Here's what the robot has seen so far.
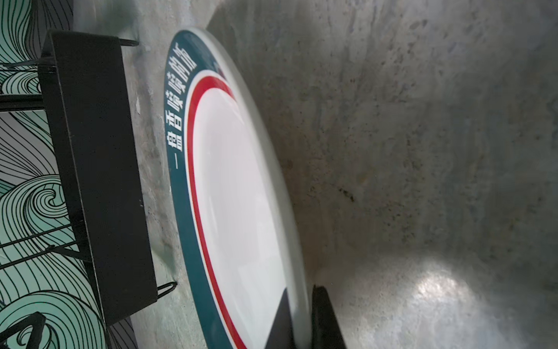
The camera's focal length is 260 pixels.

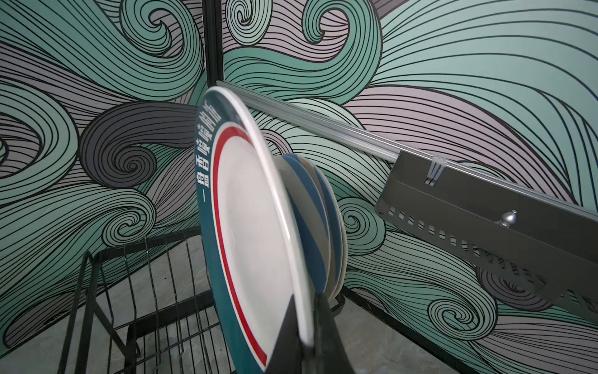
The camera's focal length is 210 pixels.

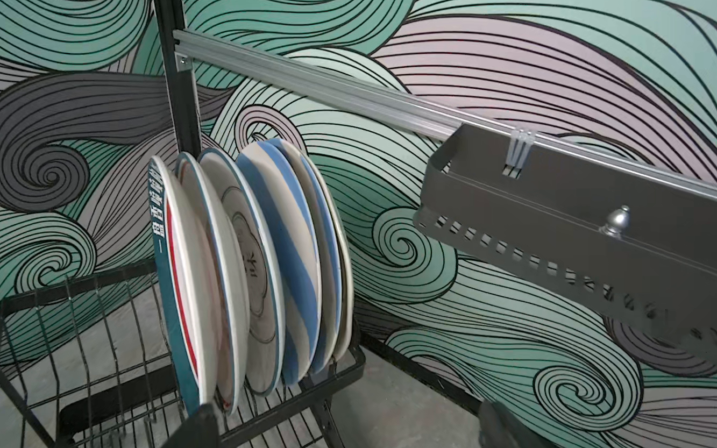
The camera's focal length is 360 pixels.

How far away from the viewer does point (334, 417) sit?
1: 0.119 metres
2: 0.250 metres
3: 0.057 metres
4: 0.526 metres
4: 0.526 metres

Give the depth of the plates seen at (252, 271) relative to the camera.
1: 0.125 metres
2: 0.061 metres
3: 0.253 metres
3: 0.253 metres

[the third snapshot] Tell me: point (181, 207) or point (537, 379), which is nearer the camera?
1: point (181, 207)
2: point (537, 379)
1: point (181, 207)

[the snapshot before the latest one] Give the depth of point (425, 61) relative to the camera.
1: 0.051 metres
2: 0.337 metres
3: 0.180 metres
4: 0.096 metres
2: 0.337 metres

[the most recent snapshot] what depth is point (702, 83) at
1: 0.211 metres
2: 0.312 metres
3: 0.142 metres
2: 0.312 metres

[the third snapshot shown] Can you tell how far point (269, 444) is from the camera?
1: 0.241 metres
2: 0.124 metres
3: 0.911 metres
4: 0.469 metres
4: 0.469 metres

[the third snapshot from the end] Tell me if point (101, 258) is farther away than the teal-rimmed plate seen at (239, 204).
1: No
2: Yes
2: Yes

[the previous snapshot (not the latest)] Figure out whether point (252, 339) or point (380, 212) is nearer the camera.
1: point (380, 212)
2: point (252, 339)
2: point (252, 339)

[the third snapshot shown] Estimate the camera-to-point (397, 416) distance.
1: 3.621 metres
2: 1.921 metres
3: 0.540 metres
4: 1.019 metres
3: 0.540 metres

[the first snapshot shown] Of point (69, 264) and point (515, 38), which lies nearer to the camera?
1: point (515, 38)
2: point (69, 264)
1: point (515, 38)

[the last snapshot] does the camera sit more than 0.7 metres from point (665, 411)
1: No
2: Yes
1: No

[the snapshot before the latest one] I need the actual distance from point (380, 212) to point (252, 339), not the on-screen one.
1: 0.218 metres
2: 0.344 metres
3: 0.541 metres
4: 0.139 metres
1: 0.218 metres

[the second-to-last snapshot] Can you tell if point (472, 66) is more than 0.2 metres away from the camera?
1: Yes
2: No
1: Yes

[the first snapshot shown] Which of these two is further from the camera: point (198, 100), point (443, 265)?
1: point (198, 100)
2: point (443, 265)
1: point (198, 100)

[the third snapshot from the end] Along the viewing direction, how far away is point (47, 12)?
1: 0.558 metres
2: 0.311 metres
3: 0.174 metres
1: 0.558 metres

